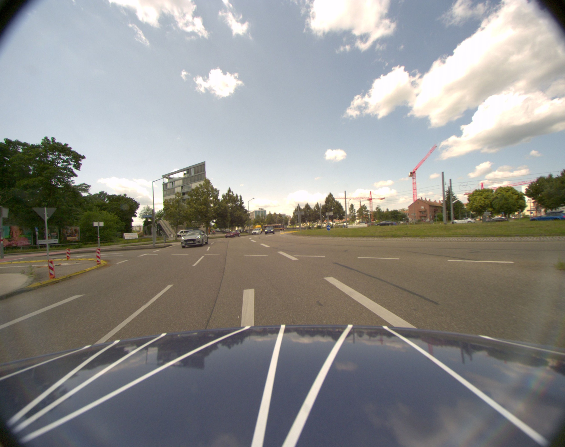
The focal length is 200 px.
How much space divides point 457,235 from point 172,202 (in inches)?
1568

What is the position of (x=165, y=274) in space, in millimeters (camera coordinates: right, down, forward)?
(-4529, 1887, 7643)

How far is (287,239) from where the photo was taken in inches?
802

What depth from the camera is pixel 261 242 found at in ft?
64.8

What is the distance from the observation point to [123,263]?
37.1 ft

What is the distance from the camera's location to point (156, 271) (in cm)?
848

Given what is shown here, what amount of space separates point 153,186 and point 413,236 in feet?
113

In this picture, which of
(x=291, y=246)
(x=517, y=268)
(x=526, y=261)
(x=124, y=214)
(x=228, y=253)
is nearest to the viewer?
(x=517, y=268)

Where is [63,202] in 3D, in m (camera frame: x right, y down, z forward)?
(-28.95, -2.99, 26.08)

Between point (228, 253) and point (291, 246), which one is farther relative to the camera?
point (291, 246)

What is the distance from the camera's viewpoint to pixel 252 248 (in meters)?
14.8

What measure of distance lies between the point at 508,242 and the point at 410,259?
22.4ft

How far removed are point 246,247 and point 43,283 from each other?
10448 mm

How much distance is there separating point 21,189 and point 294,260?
37.2 m

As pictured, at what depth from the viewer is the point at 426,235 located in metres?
14.4

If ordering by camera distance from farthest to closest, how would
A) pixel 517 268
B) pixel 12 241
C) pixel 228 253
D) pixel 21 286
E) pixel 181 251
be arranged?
1. pixel 12 241
2. pixel 181 251
3. pixel 228 253
4. pixel 21 286
5. pixel 517 268

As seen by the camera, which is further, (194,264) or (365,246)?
(365,246)

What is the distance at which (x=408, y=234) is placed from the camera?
16.1 metres

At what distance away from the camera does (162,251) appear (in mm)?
16764

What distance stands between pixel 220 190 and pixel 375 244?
39.3 meters

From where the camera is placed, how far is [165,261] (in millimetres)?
10983

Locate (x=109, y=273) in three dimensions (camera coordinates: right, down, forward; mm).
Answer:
(-7545, 2071, 8598)

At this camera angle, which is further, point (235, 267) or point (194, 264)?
point (194, 264)
